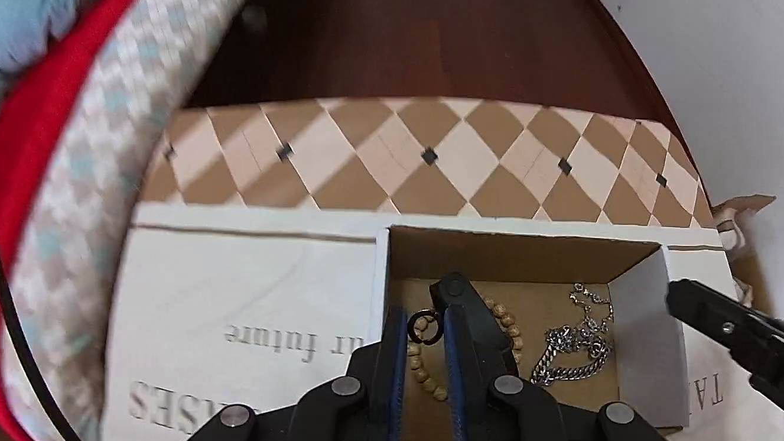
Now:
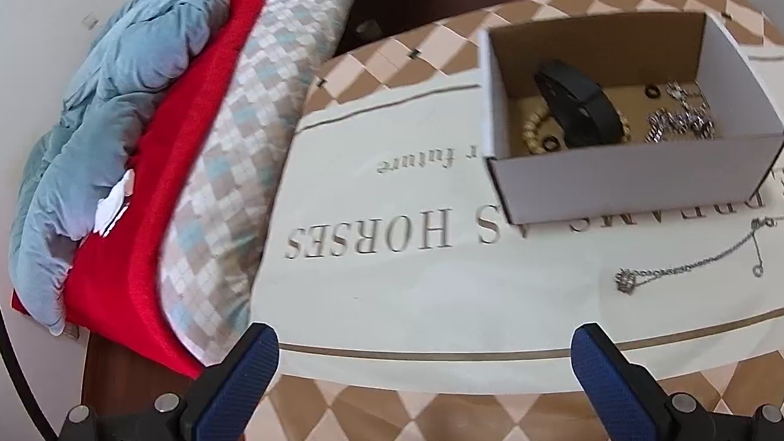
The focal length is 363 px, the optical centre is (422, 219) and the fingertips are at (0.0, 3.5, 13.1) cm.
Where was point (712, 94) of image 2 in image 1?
[621, 307]
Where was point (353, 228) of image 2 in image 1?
[201, 406]
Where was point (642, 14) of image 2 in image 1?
[582, 240]
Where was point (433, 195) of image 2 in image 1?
[289, 394]
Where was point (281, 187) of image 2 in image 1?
[118, 296]
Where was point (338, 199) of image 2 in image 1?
[182, 357]
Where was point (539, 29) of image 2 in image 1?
[452, 239]
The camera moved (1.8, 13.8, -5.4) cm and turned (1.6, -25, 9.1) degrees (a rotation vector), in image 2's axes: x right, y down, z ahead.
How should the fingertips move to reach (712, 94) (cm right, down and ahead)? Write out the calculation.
Same point in image 1: (621, 307)
Lens distortion: too large to triangulate
Depth by eye ≈ 19.6 cm
Right of the camera ≈ 21.9 cm
Down from the camera ≈ -9.4 cm
Offset = (right, down, depth) - fingertips = (21.9, -9.4, 19.6) - (0.0, 3.5, 13.1) = (21.9, -12.9, 6.5) cm
If I closed now, would that point be between the fingertips? no
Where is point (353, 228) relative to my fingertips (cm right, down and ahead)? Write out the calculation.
Same point in image 1: (201, 406)
Lens distortion: too large to triangulate
Depth by eye ≈ 27.5 cm
Right of the camera = (x - centre x) · depth / focal length = (353 - 422) · 27.5 / 363 = -5.2 cm
Down from the camera = (y - centre y) · depth / focal length = (228 - 219) · 27.5 / 363 = 0.7 cm
Offset = (right, down, depth) - fingertips = (-5.2, 0.7, 27.5) - (0.0, 3.5, 13.1) = (-5.2, -2.8, 14.4) cm
If I closed now, would that point be between the fingertips? no
